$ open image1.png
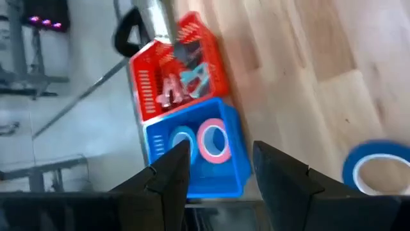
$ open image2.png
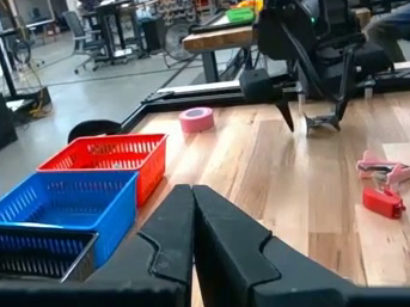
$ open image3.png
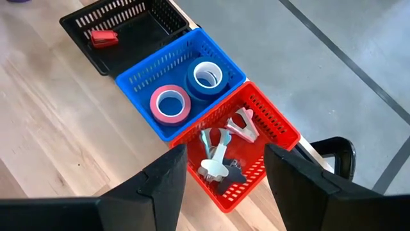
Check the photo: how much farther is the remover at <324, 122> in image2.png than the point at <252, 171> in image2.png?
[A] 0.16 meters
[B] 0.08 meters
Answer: B
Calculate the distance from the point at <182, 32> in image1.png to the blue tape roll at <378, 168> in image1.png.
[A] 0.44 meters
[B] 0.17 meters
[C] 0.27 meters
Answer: C
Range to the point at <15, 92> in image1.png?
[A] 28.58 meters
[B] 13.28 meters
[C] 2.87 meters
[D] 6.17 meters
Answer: C
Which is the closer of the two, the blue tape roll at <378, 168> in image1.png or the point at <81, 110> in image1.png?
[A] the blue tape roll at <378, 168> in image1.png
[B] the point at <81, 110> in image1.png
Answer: A
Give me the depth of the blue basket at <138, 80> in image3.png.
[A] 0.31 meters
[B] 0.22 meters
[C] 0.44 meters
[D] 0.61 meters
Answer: A
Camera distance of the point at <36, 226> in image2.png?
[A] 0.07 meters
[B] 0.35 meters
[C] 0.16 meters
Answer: B
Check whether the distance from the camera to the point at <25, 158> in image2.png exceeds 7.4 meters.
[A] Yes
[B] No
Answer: B
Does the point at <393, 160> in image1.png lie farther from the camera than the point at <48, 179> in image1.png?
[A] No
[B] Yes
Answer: A
